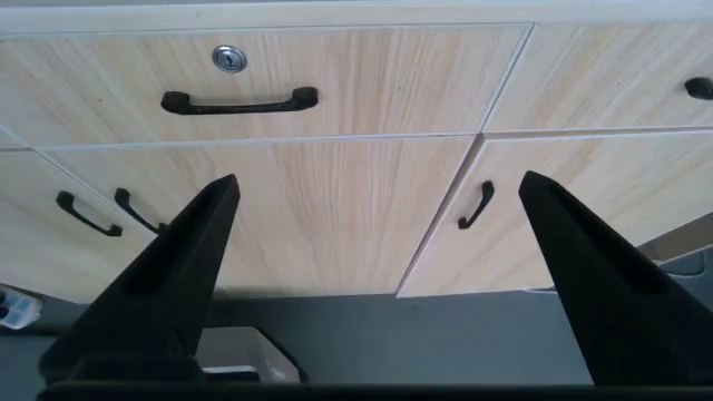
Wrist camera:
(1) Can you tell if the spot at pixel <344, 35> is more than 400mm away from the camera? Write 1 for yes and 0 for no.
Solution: 0
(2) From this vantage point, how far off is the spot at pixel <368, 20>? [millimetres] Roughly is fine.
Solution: 253
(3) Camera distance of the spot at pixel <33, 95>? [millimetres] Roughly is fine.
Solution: 295
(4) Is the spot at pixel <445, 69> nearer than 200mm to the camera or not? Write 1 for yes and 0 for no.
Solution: 0
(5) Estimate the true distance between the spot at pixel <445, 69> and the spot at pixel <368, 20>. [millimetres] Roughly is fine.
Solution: 83
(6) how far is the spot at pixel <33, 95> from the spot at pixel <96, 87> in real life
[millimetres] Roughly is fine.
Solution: 57
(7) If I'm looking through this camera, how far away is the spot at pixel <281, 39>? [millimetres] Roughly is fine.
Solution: 260
